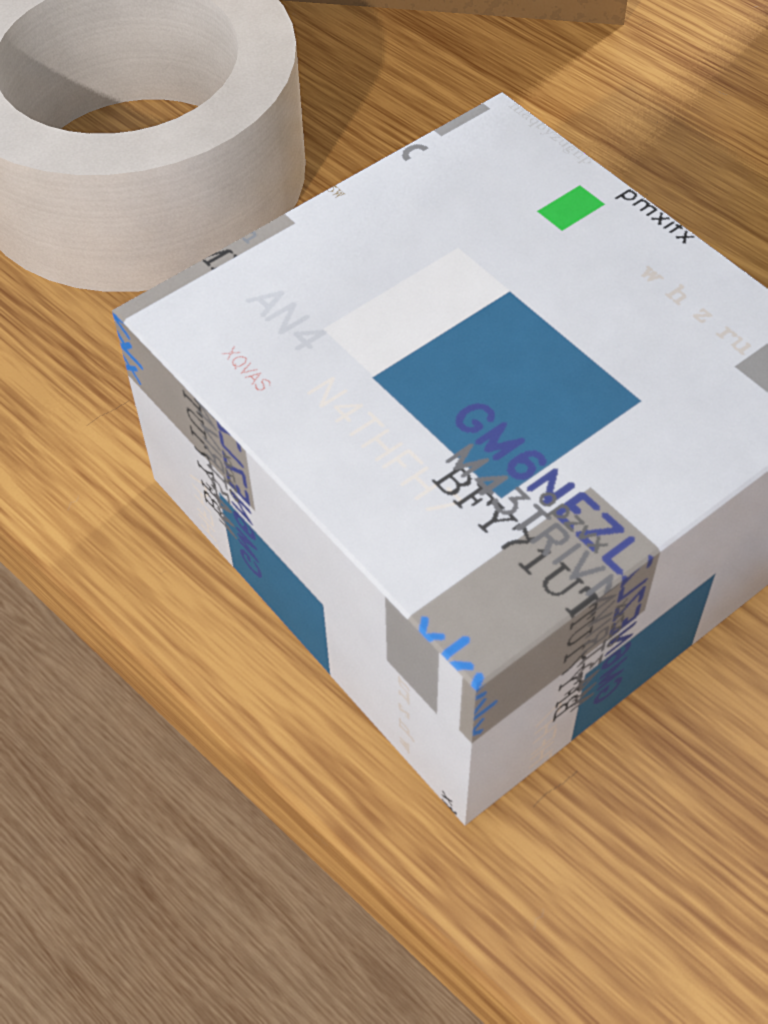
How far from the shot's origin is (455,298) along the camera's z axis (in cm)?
34.2

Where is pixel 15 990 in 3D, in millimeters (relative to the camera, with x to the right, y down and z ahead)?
(-326, 423, 1237)

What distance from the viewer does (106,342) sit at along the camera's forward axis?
0.431 metres

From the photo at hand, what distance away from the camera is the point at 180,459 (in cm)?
36.6

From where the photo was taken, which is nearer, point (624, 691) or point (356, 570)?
point (356, 570)

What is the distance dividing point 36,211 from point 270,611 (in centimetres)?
14.6

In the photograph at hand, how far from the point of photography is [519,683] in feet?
0.971

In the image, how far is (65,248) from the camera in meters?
0.430

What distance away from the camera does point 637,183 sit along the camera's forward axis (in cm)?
46.8

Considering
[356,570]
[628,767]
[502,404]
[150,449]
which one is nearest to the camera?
[356,570]

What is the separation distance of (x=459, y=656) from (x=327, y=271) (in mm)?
113

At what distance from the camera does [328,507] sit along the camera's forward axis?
30.7 cm

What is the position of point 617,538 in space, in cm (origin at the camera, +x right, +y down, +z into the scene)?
(5.0, 0.6, 30.1)

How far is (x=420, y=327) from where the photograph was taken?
1.105ft

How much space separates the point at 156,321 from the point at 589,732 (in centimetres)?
14.8

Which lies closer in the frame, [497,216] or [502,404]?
[502,404]
